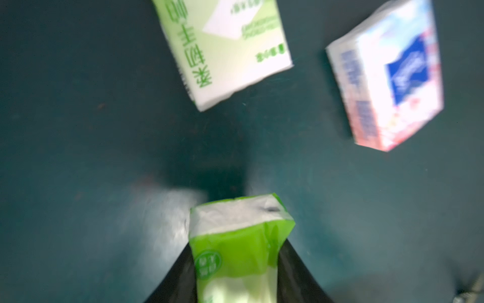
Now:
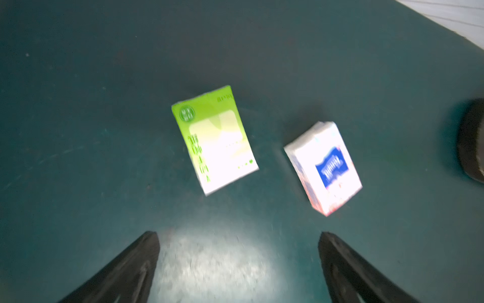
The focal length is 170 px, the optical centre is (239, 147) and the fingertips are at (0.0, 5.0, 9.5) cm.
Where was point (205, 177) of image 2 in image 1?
[197, 76]
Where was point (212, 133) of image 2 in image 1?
out of view
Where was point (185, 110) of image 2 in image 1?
out of view
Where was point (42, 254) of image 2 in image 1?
out of view
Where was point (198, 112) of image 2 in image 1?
out of view
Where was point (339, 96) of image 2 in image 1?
out of view
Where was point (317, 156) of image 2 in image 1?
[391, 49]
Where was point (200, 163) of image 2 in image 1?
[185, 43]
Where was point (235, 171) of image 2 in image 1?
[253, 66]
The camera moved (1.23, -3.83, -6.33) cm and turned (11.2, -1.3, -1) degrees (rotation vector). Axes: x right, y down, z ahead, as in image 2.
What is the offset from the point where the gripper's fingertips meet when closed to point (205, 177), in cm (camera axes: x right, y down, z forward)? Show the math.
Same point in image 1: (197, 76)
Lens distortion: small
Without the rotation = (197, 76) rotated by (-11.2, 1.3, 1) degrees = (204, 112)
Shift in y = 112 - 177 = -65 px
Pixels from centre = 112 - 147 = -35 px
Depth = (focal length * move down - pixels from centre * move ahead) / shift = (170 * (-3.83) - (-35) * (-6.33)) / (-65) = (-651.1 - 221.55) / (-65) = -872.65 / (-65) = 13.4 cm
Right of the camera = (x - centre x) * depth / focal length = (205 - 239) * 13.4 / 170 = -2.7 cm
Down from the camera = (y - centre y) * depth / focal length = (177 - 147) * 13.4 / 170 = 2.4 cm
Offset = (right, down, depth) - fingertips = (-2.7, 2.4, 13.4) - (0.0, 5.0, 9.5) = (-2.7, -2.6, 3.9) cm
If I closed now, would that point be between the fingertips? no
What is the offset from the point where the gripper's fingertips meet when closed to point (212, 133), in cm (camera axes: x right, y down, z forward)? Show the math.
Same point in image 1: out of view, so can't triangulate
Depth by eye ~ 13.9 cm
Right of the camera = (x - centre x) * depth / focal length = (212 - 239) * 13.9 / 170 = -2.2 cm
Down from the camera = (y - centre y) * depth / focal length = (133 - 147) * 13.9 / 170 = -1.1 cm
Offset = (right, down, depth) - fingertips = (-2.2, -1.1, 13.9) - (0.0, 5.0, 9.5) = (-2.2, -6.1, 4.4) cm
If I closed now, would that point be between the fingertips? no
